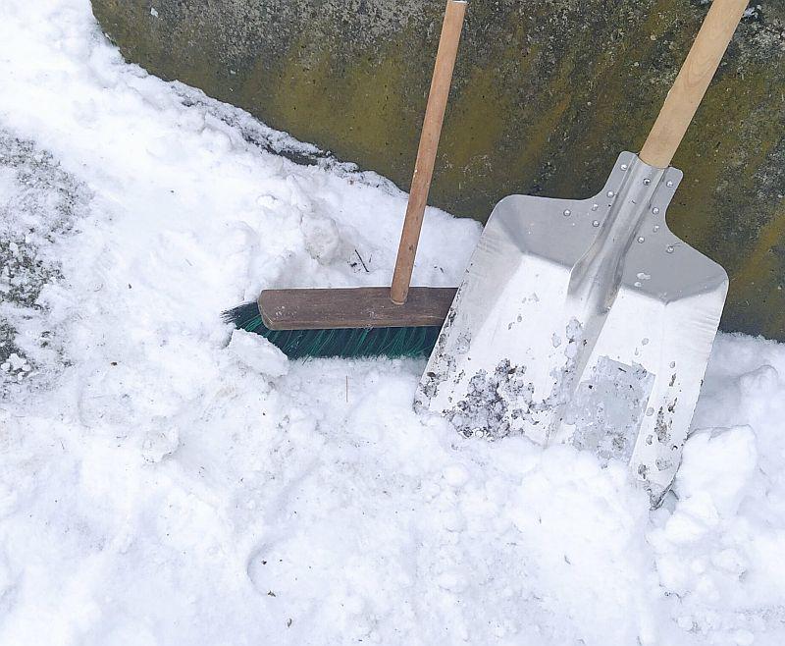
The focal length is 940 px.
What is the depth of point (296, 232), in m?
1.336
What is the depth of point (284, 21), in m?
1.333
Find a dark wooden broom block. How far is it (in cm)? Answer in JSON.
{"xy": [354, 308], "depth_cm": 128.2}
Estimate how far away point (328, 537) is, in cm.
117.1
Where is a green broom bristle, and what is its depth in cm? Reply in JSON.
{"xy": [337, 338], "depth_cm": 131.0}
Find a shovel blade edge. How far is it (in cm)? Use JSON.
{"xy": [548, 341], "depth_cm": 130.0}
